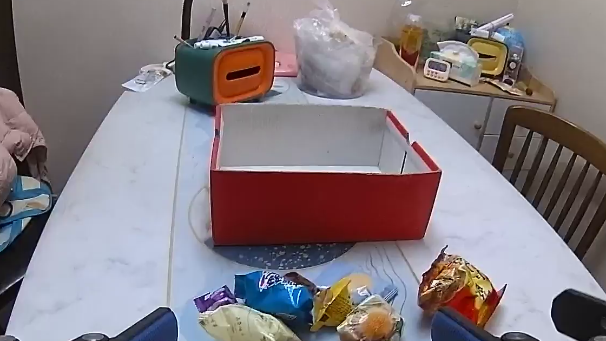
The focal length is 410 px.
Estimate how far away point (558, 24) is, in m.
1.125
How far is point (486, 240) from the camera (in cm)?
54.8
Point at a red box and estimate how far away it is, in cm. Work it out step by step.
Position in the image: (350, 194)
Endpoints: (210, 174), (441, 174)
Apparent span = 441 - 210 = 231 px
True span ≈ 27.2 cm
Depth = focal length * true span / apparent span = 410 * 27.2 / 231 = 48.3 cm
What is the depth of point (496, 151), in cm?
120.9
